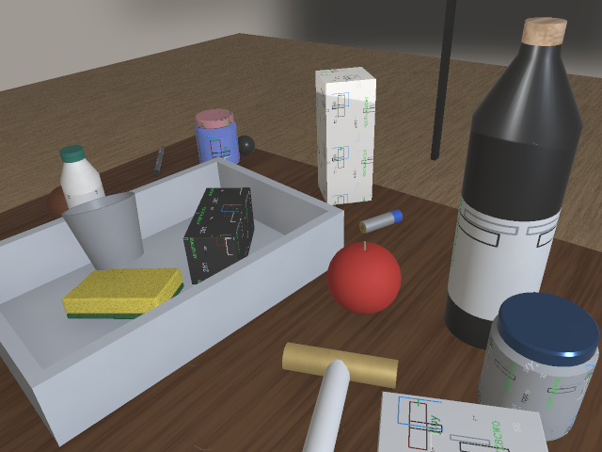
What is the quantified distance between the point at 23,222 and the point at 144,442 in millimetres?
493

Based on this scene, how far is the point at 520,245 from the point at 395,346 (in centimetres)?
16.6

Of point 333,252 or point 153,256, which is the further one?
point 153,256

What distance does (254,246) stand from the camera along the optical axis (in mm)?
689

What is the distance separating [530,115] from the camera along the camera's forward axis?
0.390 meters

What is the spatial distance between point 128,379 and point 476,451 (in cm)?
31.1

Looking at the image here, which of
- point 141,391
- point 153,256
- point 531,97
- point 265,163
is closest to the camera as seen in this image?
point 531,97

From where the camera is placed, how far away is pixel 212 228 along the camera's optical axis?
60.1cm

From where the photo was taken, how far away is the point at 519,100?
0.394 metres

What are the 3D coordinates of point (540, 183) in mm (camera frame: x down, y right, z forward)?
(-35, 198, 410)

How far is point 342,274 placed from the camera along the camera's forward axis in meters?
0.530

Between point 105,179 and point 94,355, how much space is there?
1.781 feet

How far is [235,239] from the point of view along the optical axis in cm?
58.4

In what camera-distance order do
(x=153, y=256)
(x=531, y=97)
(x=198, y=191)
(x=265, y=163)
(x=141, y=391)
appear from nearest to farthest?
(x=531, y=97), (x=141, y=391), (x=153, y=256), (x=198, y=191), (x=265, y=163)

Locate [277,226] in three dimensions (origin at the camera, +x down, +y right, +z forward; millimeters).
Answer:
(1, -35, 716)

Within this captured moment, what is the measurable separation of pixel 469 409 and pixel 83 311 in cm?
41.5

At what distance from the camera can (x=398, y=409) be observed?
1.140 feet

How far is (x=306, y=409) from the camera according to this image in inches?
18.06

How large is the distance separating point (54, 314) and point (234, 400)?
262mm

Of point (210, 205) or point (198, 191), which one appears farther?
point (198, 191)

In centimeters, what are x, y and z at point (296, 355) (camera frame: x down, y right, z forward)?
(12.6, -0.4, 48.3)

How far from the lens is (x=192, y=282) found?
24.35 inches

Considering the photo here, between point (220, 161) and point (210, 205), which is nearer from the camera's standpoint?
point (210, 205)
